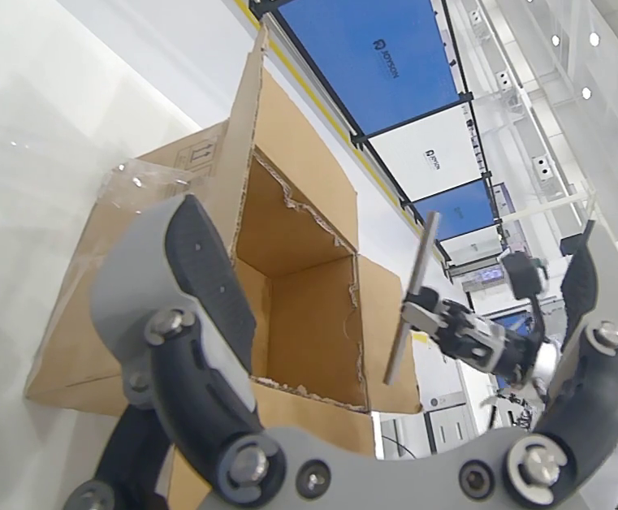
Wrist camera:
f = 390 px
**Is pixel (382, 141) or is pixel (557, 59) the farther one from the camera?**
pixel (557, 59)

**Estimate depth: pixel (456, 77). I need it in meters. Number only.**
2.77

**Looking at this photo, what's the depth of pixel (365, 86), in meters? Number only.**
2.85

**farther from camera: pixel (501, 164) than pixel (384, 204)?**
yes

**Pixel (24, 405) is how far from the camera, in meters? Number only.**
0.35

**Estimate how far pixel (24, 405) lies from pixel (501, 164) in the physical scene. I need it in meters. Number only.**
6.58

